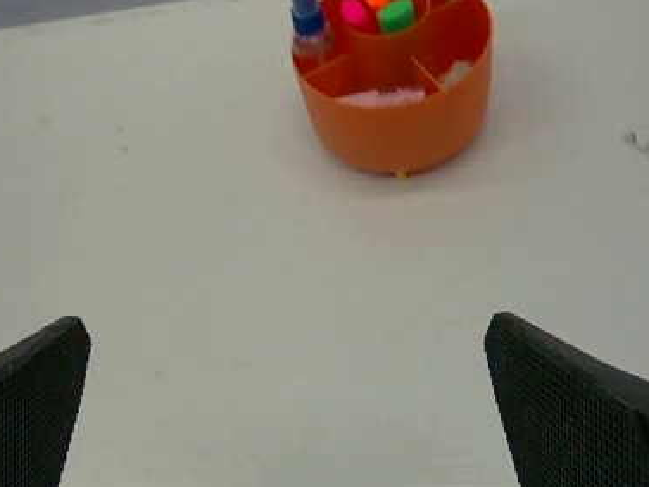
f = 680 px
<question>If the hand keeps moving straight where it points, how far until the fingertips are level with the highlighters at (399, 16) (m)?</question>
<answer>Approximately 0.325 meters.</answer>
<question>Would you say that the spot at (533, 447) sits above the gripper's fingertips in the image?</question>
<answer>No.</answer>
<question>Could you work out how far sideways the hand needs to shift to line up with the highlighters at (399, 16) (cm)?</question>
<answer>Right by 7.3 centimeters.</answer>
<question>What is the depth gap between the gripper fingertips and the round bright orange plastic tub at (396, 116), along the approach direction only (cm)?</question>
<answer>Approximately 28.1 centimeters.</answer>
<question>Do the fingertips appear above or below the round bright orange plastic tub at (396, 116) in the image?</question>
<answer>Below.</answer>
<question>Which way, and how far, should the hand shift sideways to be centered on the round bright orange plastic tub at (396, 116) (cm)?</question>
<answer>Right by 7.2 centimeters.</answer>
